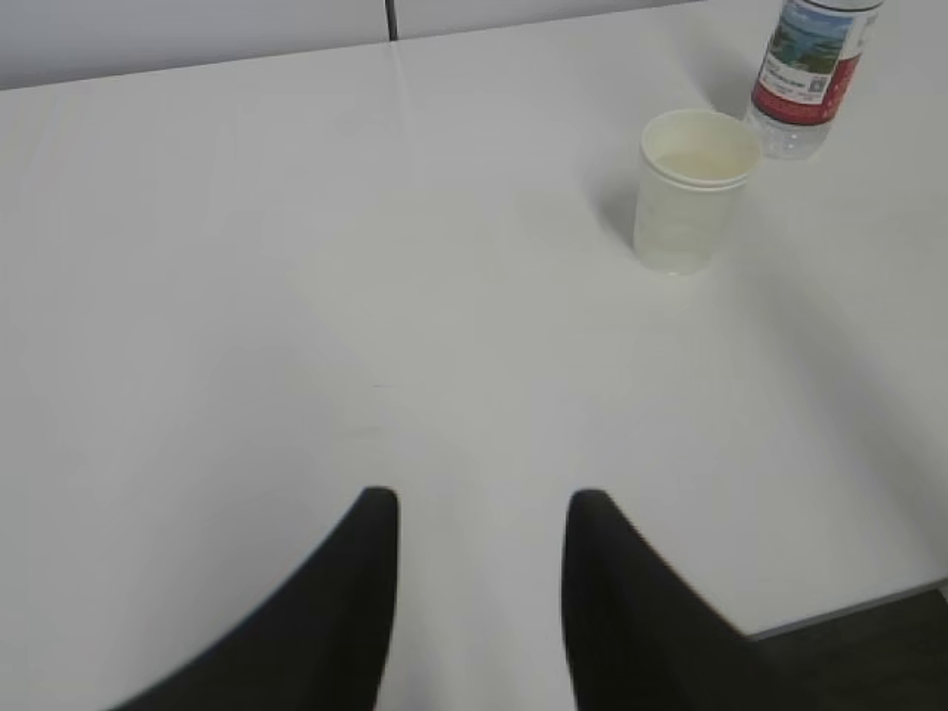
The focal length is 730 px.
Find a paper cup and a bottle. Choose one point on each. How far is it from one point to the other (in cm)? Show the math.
Paper cup: pixel (692, 188), depth ~ 42.2 cm
Bottle: pixel (813, 77), depth ~ 50.5 cm
Difference in the image plane ~ 14.1 cm
Depth difference = 50.5 - 42.2 = 8.3 cm
Straight-line distance = sqrt(difference in the image plane**2 + depth difference**2) = sqrt(14.1**2 + 8.3**2) = 16.4 cm
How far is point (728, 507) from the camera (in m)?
0.371
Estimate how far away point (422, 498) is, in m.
0.375
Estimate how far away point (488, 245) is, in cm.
50.0
